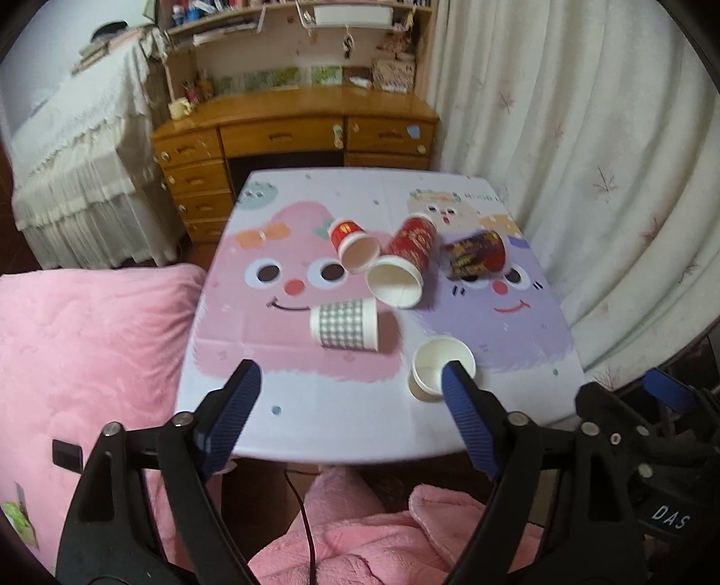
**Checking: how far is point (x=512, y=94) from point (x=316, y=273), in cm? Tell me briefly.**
roughly 77.2 cm

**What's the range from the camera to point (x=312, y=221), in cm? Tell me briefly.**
I'd estimate 62.2 cm.

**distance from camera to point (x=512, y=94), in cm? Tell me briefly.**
About 57.5 cm.

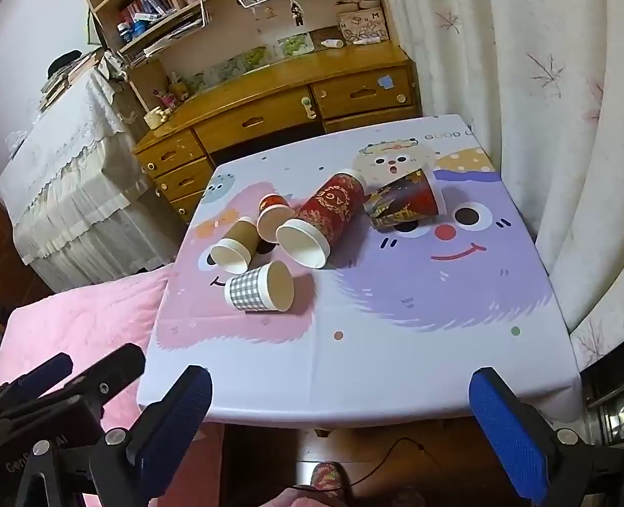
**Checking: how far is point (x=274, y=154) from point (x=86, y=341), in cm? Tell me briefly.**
roughly 90.9 cm

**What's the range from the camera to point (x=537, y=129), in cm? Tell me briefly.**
I'd estimate 37.0 cm.

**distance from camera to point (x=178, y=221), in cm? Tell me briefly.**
About 182.3 cm.

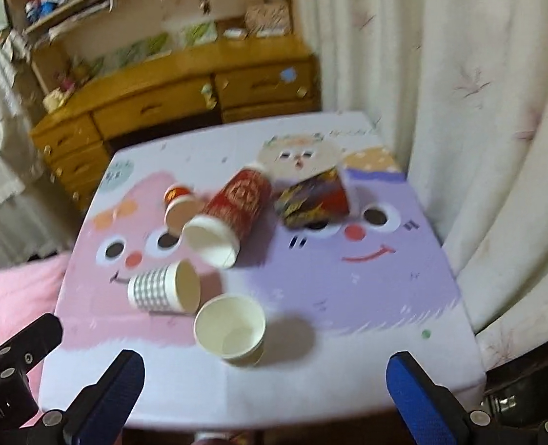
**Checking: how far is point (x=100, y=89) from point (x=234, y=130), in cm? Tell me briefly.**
roughly 98.3 cm

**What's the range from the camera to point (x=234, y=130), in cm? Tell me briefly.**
I'd estimate 80.3 cm.

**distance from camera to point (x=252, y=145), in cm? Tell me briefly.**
About 73.2 cm.

